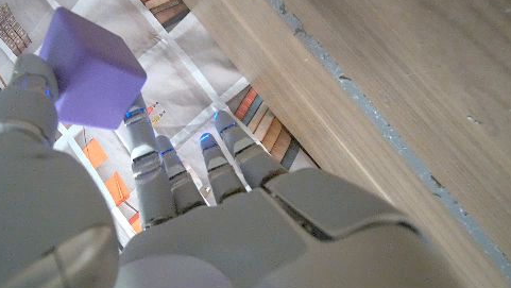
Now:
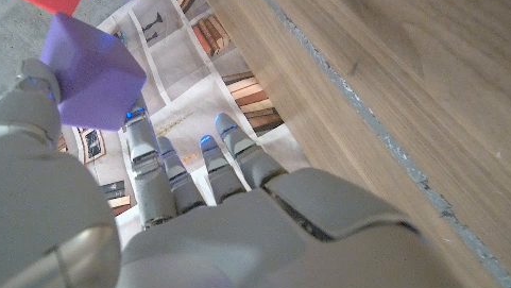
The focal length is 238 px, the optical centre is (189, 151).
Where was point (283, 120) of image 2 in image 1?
[189, 8]
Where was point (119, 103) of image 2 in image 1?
moved
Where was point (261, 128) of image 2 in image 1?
[169, 21]
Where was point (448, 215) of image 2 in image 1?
[301, 32]
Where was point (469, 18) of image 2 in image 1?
out of view
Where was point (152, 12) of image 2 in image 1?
out of view
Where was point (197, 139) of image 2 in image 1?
hidden
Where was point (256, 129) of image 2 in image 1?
[164, 24]
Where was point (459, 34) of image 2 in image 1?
out of view
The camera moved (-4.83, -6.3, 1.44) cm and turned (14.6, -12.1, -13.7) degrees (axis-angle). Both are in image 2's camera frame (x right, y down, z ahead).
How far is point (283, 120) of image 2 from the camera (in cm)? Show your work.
Match in image 1: (189, 8)
Lens distortion: small, but non-square pixels can throw off triangulation
Estimated depth ≈ 53.9 cm
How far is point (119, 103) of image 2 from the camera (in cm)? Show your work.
Match in image 1: it moved, so can't triangulate
Estimated depth ≈ 13.4 cm
